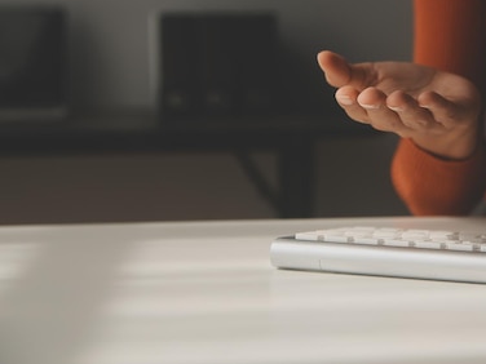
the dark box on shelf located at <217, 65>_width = 21 centimeters
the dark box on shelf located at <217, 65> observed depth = 243 centimeters
